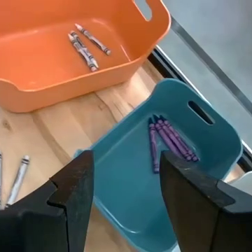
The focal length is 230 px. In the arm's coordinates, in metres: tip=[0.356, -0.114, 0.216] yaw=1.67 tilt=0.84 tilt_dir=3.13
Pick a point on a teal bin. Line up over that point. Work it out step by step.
Teal bin: pixel (202, 150)
Spot straight below the gripper: (102, 205)
Gap right in the image ≈ 0.162 m
Gap up in the image ≈ 0.093 m
Image right, in the arm's axes = (cos(yaw), sin(yaw)) = (cos(1.67), sin(1.67)) = (-0.099, 0.995)
Image up, in the arm's axes = (-sin(yaw), cos(yaw)) = (-0.995, -0.099)
Move = gap right × image right + gap up × image up = 0.162 × (-0.099, 0.995) + 0.093 × (-0.995, -0.099) = (-0.109, 0.152) m
Target = tip + move = (0.356, -0.114) + (-0.109, 0.152) = (0.247, 0.038) m
Length of the move = √((-0.109)² + 0.152²) = 0.187 m
Already lined up (within 0.02 m)? 0.187 ≥ 0.02, so no
